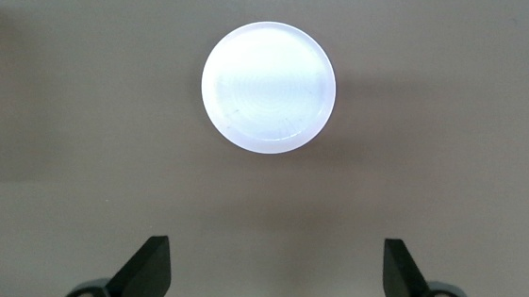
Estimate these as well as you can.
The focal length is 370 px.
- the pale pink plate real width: 18.5 cm
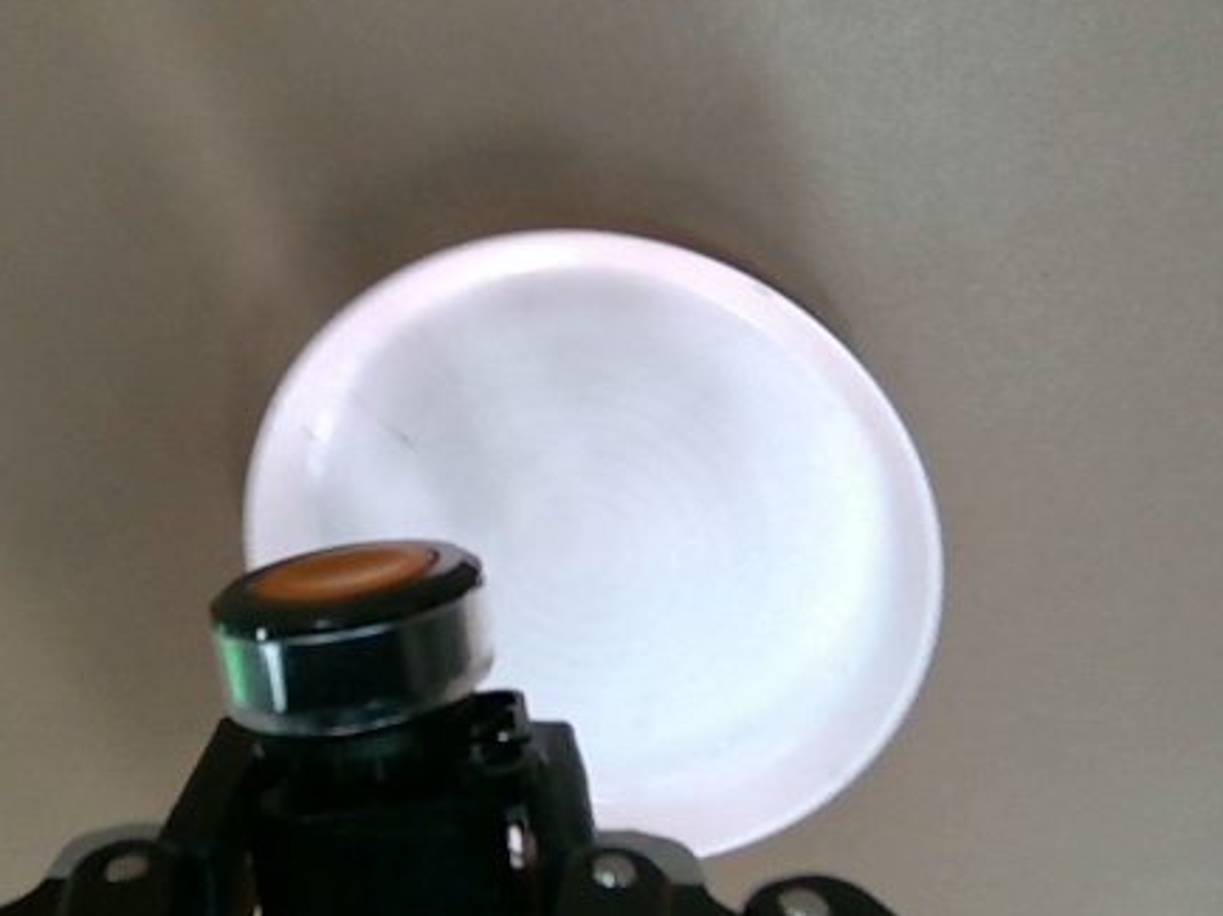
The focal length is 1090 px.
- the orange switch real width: 3.3 cm
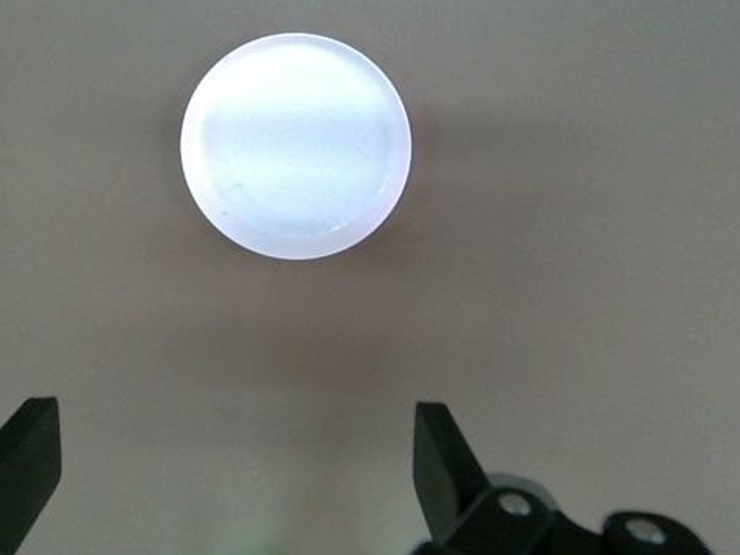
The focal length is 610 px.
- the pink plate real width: 18.4 cm
